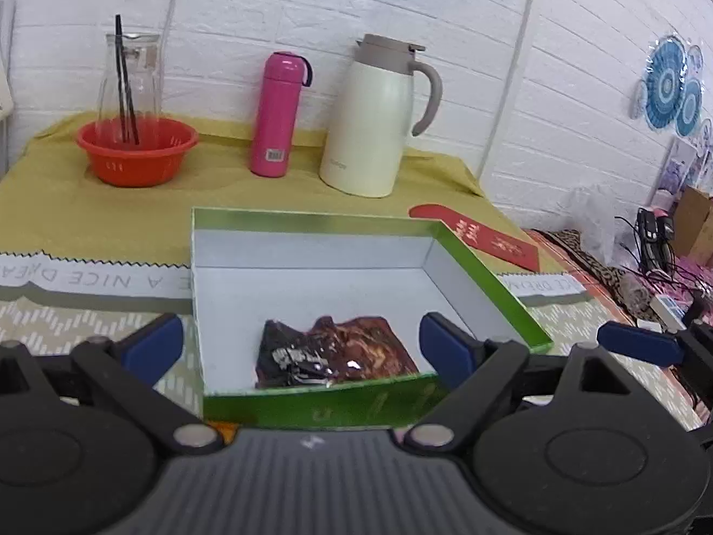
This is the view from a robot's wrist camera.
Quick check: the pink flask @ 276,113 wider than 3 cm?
Yes.

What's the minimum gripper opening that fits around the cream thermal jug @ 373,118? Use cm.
About 14.6 cm.

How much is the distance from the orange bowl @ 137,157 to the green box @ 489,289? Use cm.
About 43.5 cm.

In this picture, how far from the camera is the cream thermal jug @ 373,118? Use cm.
About 60.6 cm.

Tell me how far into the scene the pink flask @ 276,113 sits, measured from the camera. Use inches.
About 23.9 in.

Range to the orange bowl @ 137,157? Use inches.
About 18.6 in.

